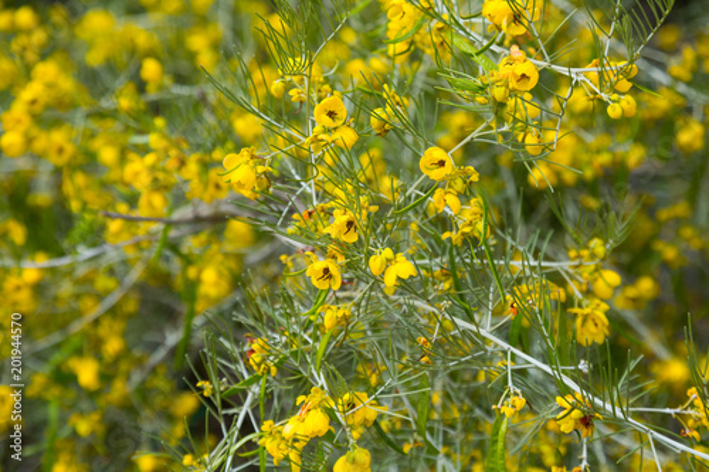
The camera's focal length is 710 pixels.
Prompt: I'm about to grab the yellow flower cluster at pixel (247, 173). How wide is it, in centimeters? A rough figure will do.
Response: 2 cm.

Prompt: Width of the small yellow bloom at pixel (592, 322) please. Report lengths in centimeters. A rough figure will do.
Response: 2 cm.

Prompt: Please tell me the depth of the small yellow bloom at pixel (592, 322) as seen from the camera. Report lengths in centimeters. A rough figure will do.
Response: 31 cm.

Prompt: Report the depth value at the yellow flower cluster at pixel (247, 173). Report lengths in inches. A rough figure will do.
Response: 11 in.

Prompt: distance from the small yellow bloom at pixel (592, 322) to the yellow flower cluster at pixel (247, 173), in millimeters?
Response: 164 mm.

